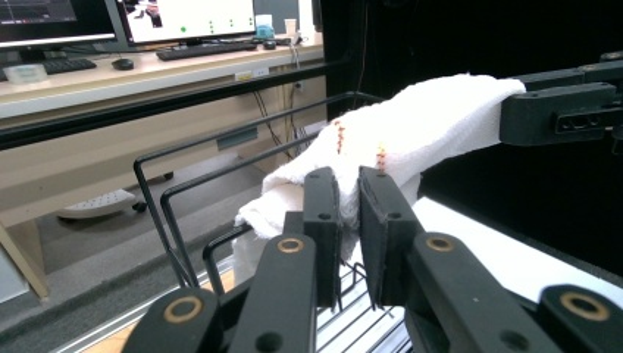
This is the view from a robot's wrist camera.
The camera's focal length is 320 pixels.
range to pixel 538,203 (cm):
107.5
depth of pixel 207,74 (cm):
126.4
camera depth of pixel 116,224 (cm):
156.4
farthest of pixel 579,159 and pixel 584,127:
pixel 579,159
pixel 15,183 z-depth (cm):
103.3
